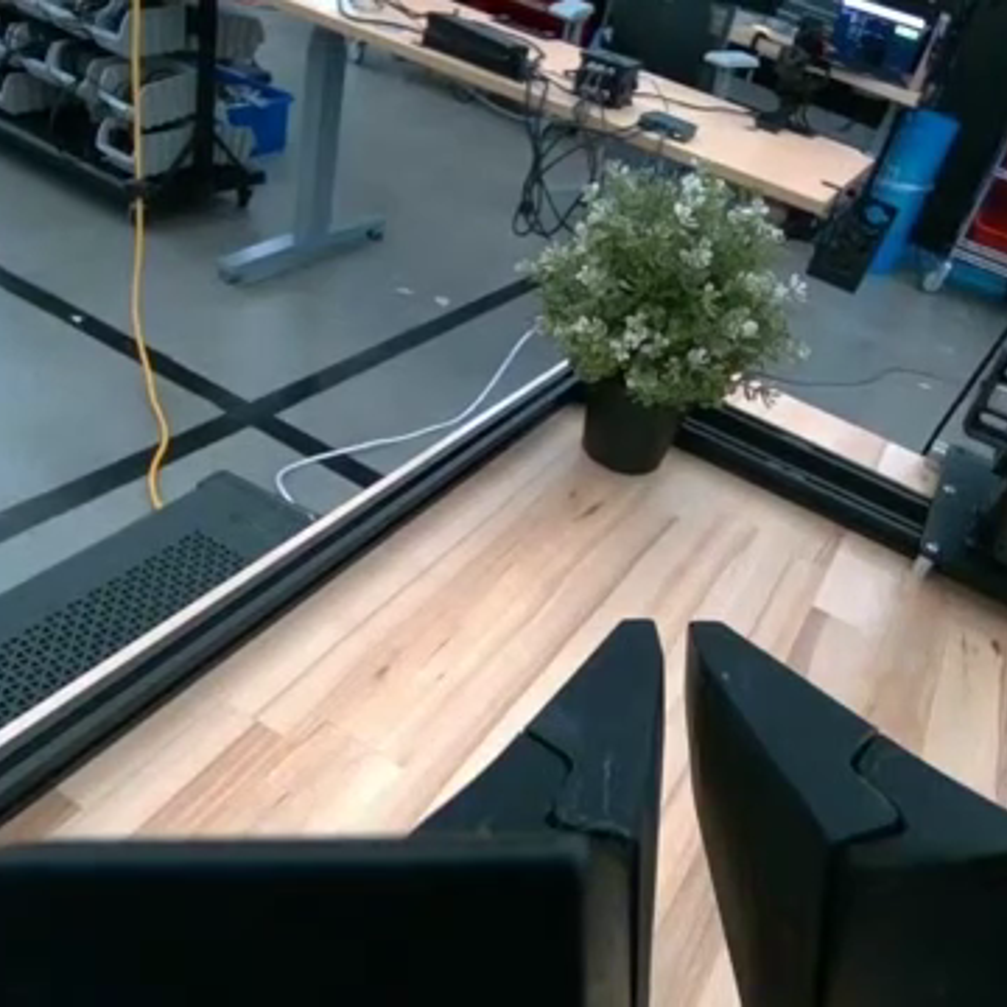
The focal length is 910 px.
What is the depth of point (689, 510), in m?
0.68
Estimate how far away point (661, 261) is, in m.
0.58
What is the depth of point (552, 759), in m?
0.07
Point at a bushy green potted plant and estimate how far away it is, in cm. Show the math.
Pixel: (664, 295)
Edges: (569, 358), (774, 226)
Span in the image = √((774 - 569)² + (358 - 226)²) = 244 px
Physical span ≈ 16.5 cm
Depth = focal length · physical span / span in the image = 910 · 16.5 / 244 = 61.5 cm
